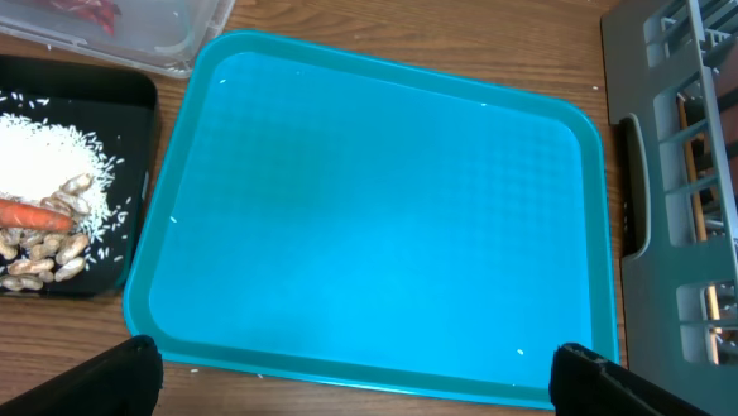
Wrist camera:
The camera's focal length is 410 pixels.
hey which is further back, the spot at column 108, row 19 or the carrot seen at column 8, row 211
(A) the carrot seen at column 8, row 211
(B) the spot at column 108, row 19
(B)

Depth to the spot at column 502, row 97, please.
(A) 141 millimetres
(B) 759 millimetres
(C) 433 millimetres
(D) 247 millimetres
(C)

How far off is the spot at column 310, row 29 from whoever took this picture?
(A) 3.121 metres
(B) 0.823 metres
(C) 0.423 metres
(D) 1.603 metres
(C)

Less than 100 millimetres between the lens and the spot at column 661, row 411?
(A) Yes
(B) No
(A)

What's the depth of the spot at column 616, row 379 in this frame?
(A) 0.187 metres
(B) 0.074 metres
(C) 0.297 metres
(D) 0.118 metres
(B)

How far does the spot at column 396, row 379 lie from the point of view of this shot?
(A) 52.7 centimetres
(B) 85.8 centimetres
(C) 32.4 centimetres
(C)

